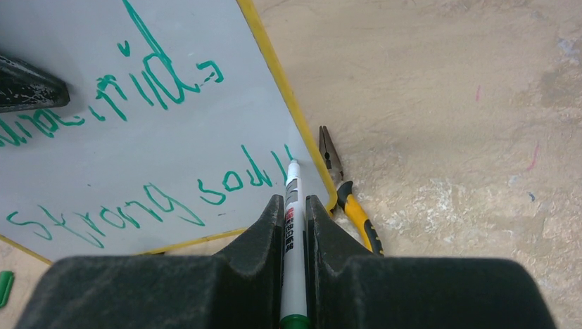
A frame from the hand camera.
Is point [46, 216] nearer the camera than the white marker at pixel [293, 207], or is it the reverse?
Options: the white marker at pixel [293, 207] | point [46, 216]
the white marker at pixel [293, 207]
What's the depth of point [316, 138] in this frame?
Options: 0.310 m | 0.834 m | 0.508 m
0.310 m
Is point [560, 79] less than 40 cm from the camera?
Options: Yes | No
Yes
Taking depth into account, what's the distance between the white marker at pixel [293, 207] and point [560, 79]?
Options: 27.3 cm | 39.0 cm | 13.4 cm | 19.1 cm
27.3 cm
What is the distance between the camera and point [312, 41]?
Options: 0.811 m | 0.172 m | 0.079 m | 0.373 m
0.373 m
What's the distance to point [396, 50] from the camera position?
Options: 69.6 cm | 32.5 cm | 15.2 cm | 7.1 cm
32.5 cm
